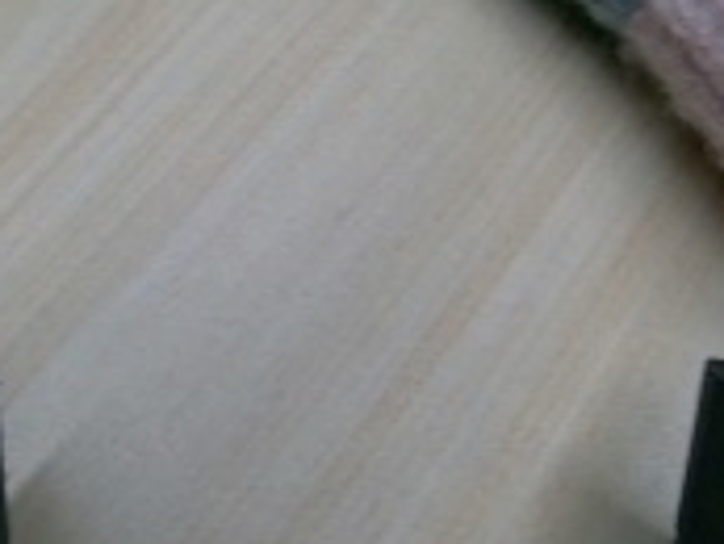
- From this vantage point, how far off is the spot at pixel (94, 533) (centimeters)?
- Maybe 9.9 centimeters.
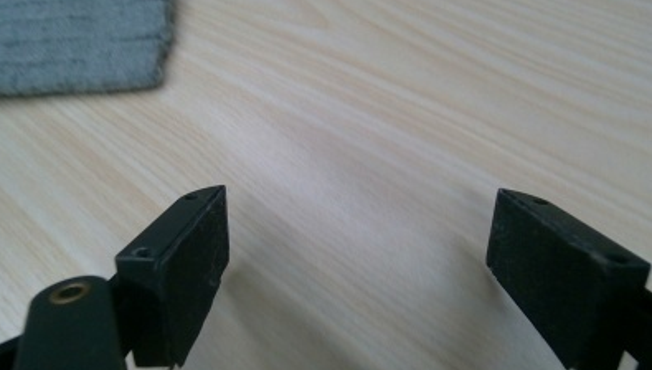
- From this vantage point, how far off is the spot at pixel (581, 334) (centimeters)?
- Maybe 6.4 centimeters.
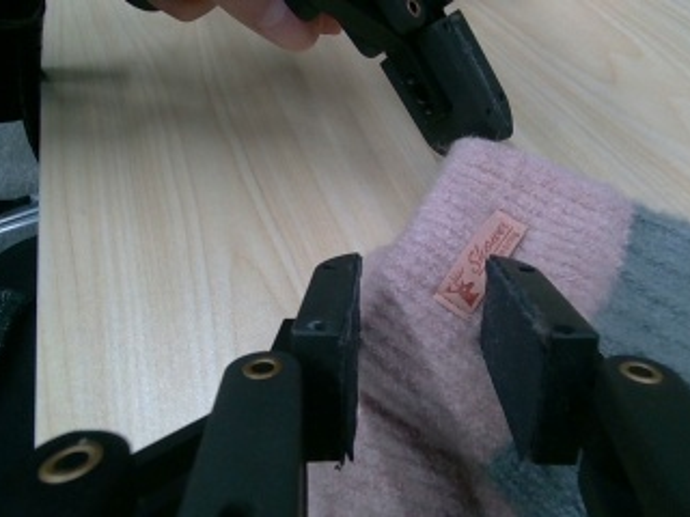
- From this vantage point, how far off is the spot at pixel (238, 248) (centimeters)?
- Maybe 16.9 centimeters.
